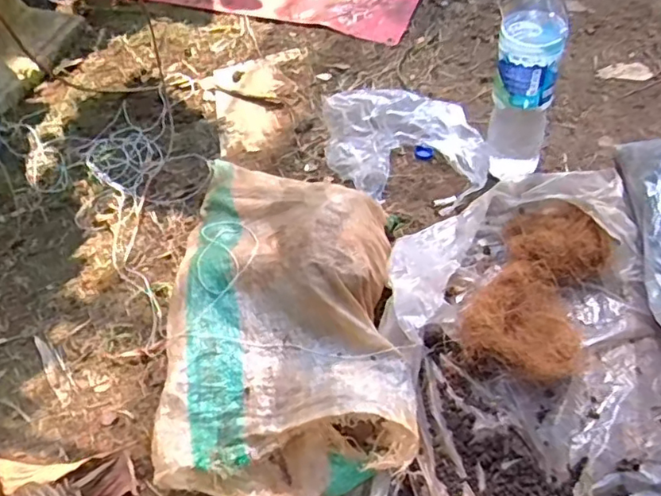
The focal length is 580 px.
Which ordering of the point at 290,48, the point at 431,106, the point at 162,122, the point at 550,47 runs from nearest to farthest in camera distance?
the point at 550,47, the point at 431,106, the point at 162,122, the point at 290,48

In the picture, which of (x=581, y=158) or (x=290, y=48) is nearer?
(x=581, y=158)

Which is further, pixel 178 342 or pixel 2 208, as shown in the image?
pixel 2 208

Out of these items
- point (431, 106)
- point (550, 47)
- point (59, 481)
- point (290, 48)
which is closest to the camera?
point (59, 481)

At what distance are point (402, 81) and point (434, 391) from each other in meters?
0.62

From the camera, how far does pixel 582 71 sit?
106.4 cm

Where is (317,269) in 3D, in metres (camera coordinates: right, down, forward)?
(-0.016, 0.026, 0.695)

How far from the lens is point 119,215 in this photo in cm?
93.1

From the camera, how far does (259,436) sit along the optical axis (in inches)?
25.20

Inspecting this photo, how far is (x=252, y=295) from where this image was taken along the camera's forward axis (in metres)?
0.74

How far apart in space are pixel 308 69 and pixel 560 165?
19.65 inches

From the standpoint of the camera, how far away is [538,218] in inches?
31.57

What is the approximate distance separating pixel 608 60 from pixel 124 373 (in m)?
1.00

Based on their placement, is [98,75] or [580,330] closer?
[580,330]

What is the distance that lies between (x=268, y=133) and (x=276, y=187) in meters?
0.24

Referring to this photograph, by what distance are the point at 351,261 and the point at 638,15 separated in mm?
889

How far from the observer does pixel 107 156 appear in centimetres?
100.3

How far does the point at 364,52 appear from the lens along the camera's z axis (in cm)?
117.3

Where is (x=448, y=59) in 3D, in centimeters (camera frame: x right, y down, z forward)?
(23.0, -36.8, 113.5)

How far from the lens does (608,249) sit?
785 millimetres

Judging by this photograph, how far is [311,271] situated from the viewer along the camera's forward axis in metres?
0.70

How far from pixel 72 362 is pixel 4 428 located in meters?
0.11

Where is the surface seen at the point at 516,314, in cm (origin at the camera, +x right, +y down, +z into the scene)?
(21.8, 7.8, 68.6)
